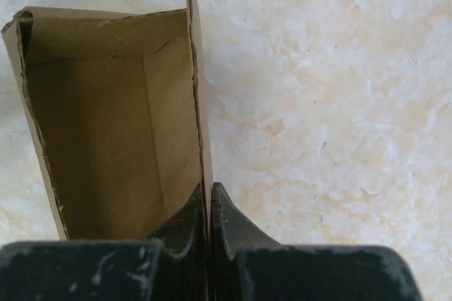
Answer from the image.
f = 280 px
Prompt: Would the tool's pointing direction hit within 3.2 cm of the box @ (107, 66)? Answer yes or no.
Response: No

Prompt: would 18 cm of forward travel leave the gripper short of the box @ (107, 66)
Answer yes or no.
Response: No

